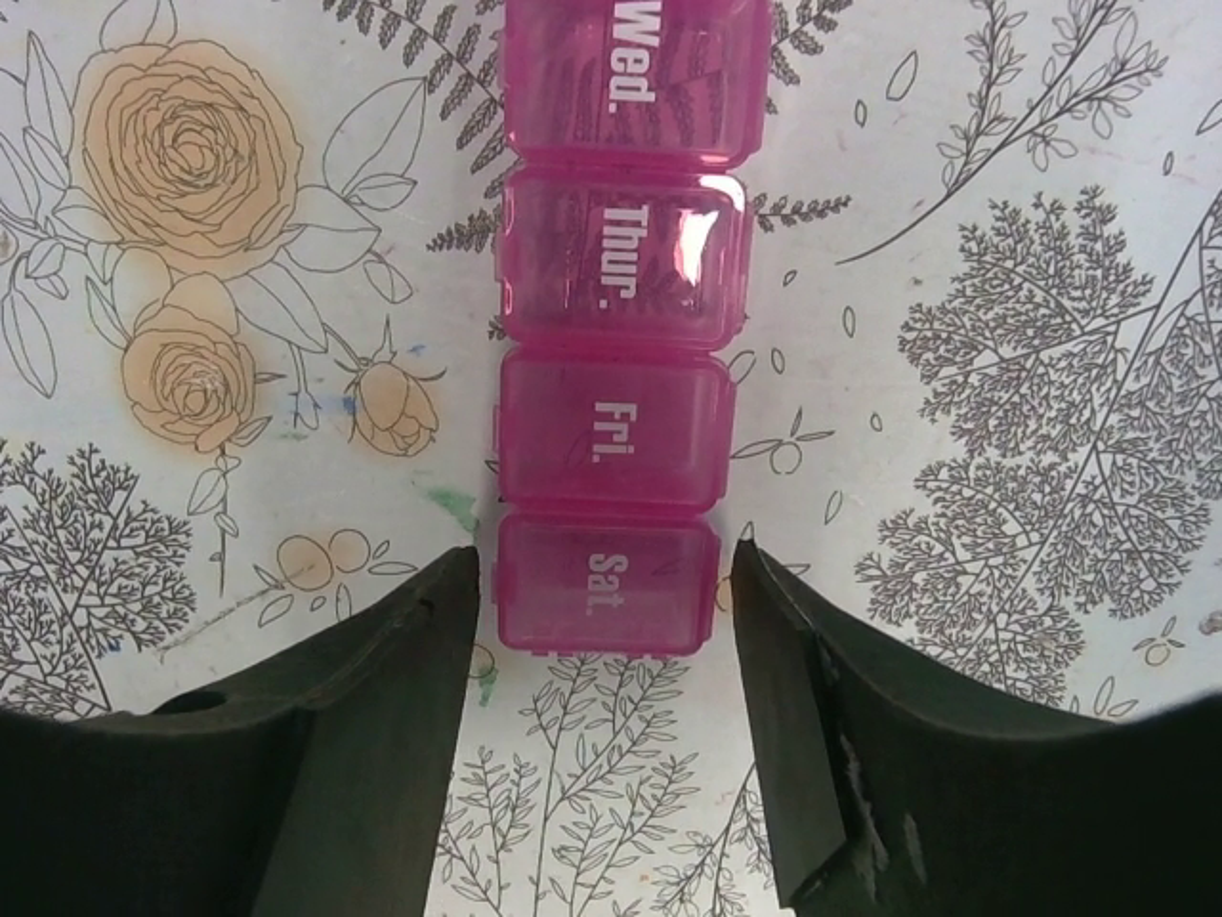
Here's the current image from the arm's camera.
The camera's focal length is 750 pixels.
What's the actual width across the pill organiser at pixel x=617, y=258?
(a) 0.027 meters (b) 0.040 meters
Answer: a
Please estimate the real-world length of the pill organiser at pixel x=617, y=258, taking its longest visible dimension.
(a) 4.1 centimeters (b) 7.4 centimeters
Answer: a
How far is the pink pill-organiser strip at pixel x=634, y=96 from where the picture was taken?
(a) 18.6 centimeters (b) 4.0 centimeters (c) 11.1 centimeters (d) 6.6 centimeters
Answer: c
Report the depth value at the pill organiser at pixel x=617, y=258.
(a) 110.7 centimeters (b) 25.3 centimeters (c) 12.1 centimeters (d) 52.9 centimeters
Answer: c
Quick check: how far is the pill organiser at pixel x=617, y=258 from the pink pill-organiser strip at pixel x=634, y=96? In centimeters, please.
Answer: 2.4 centimeters.
